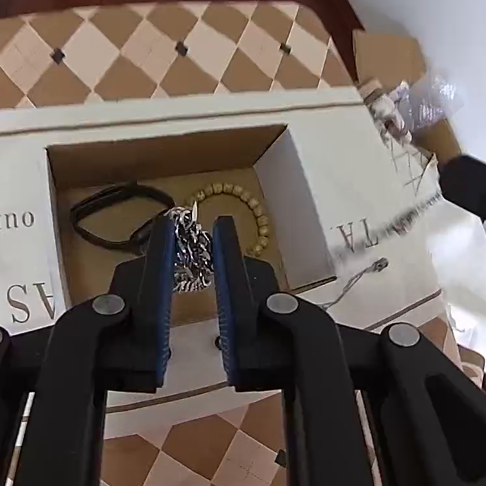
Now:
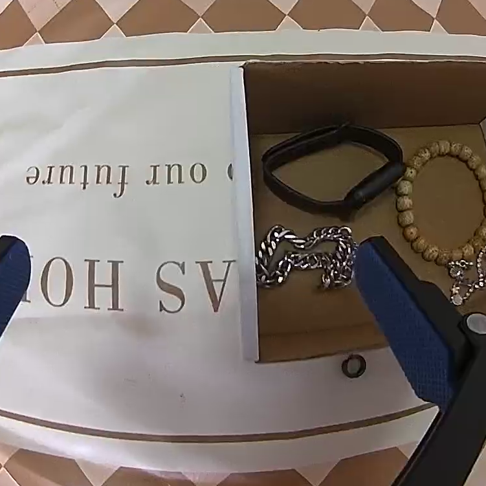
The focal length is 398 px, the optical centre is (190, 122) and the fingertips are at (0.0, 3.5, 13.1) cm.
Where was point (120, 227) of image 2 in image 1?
out of view
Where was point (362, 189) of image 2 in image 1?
[141, 231]
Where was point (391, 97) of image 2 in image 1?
[166, 157]
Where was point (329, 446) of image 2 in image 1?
[158, 415]
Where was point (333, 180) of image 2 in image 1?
[124, 225]
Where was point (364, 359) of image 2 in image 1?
[169, 348]
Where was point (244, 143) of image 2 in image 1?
[51, 204]
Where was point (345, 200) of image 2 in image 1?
[130, 240]
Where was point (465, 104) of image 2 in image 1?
[230, 155]
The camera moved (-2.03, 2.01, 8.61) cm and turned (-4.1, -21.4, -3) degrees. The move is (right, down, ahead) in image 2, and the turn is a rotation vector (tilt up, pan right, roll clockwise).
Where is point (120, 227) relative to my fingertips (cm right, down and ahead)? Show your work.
Same point in image 1: out of view, so can't triangulate
Depth by eye ≈ 21.5 cm
Right of the camera ≈ -3.9 cm
Down from the camera ≈ 5.9 cm
From the fingertips = (right, down, depth) - fingertips = (-3.9, 5.9, 21.5) - (0.0, 3.5, 13.1) = (-3.9, 2.4, 8.4) cm
Between the fingers? no
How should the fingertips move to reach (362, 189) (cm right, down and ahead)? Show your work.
Same point in image 1: (141, 231)
Lens distortion: too large to triangulate
Depth by eye ≈ 17.8 cm
Right of the camera ≈ 8.3 cm
Down from the camera ≈ 3.2 cm
From the fingertips = (right, down, depth) - fingertips = (8.3, 3.2, 17.8) - (0.0, 3.5, 13.1) = (8.3, -0.3, 4.7) cm
Between the fingers? no
